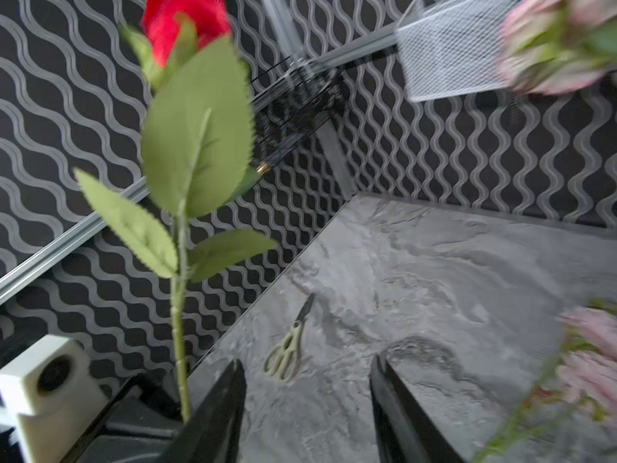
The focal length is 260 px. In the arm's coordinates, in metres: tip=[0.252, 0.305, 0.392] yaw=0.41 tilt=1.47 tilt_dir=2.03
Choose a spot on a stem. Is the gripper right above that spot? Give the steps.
Stem: pixel (180, 278)
Going straight down, the gripper lands: below the image
Gap right in the image ≈ -0.055 m
Gap up in the image ≈ 0.044 m
Image right, in the arm's axes = (cos(yaw), sin(yaw)) = (cos(0.41), sin(0.41)) = (0.917, 0.399)
Image up, in the arm's axes = (-sin(yaw), cos(yaw)) = (-0.399, 0.917)
Move = gap right × image right + gap up × image up = -0.055 × (0.917, 0.399) + 0.044 × (-0.399, 0.917) = (-0.068, 0.018) m
Goal = tip + move = (0.252, 0.305) + (-0.068, 0.018) = (0.184, 0.323) m
Distance to move = √((-0.068)² + 0.018²) = 0.070 m
Lined up (within 0.02 m)? 0.070 ≥ 0.02, so no
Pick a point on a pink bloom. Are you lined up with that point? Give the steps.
Pink bloom: pixel (599, 325)
Going straight down, the gripper lands: below the image
Gap right in the image ≈ 0.255 m
Gap up in the image ≈ 0.149 m
Image right, in the arm's axes = (cos(yaw), sin(yaw)) = (cos(0.41), sin(0.41)) = (0.917, 0.399)
Image up, in the arm's axes = (-sin(yaw), cos(yaw)) = (-0.399, 0.917)
Move = gap right × image right + gap up × image up = 0.255 × (0.917, 0.399) + 0.149 × (-0.399, 0.917) = (0.174, 0.238) m
Goal = tip + move = (0.252, 0.305) + (0.174, 0.238) = (0.426, 0.543) m
Distance to move = √(0.174² + 0.238²) = 0.295 m
Lined up (within 0.02 m)? 0.295 ≥ 0.02, so no
